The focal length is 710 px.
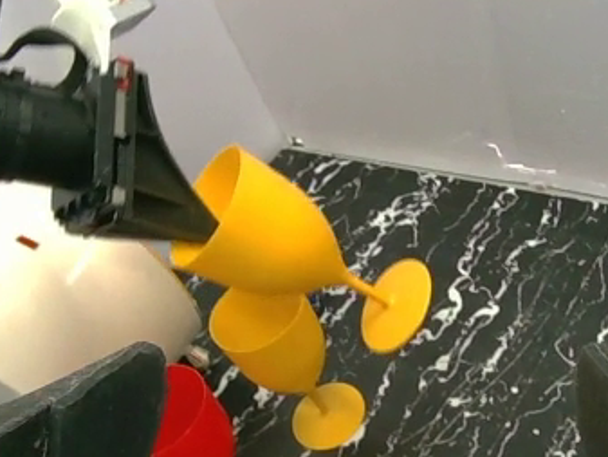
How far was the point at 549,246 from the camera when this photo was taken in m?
0.731

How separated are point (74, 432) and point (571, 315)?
0.624m

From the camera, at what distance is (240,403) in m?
0.739

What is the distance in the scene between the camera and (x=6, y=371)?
1.967ft

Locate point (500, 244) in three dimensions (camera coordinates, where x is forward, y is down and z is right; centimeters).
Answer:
(76.1, 1.8, 21.6)

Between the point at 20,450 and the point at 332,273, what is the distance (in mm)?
400

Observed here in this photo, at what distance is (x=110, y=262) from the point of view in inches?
25.74

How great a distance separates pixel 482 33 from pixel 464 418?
399mm

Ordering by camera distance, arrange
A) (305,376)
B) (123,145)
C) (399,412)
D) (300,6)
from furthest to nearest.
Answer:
1. (300,6)
2. (399,412)
3. (305,376)
4. (123,145)

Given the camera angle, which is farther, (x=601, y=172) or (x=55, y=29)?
(x=601, y=172)

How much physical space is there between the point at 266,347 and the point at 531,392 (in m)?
0.248

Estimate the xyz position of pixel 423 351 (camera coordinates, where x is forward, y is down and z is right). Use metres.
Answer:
(0.697, 0.123, 0.120)

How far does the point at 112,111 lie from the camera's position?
42.4 cm

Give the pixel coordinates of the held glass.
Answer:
[262,224]

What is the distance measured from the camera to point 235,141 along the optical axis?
3.425ft

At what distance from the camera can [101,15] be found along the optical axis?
17.49 inches

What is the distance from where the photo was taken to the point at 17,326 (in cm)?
61.1
